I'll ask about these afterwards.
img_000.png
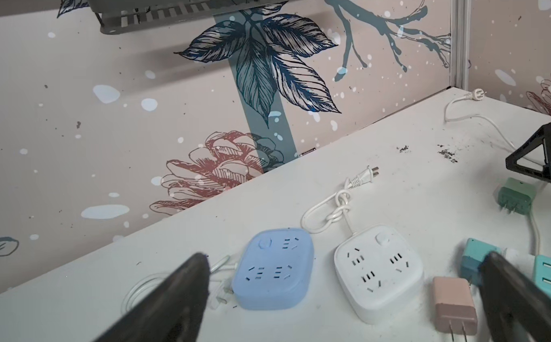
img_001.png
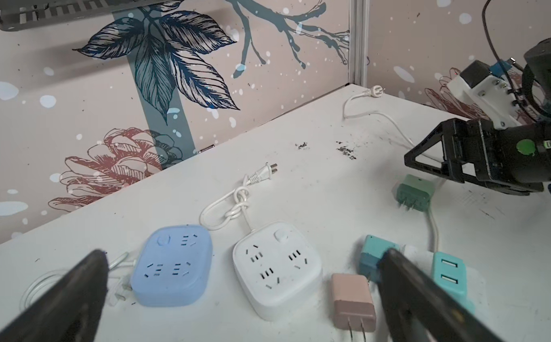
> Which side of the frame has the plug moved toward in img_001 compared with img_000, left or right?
left
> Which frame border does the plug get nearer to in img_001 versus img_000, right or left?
left
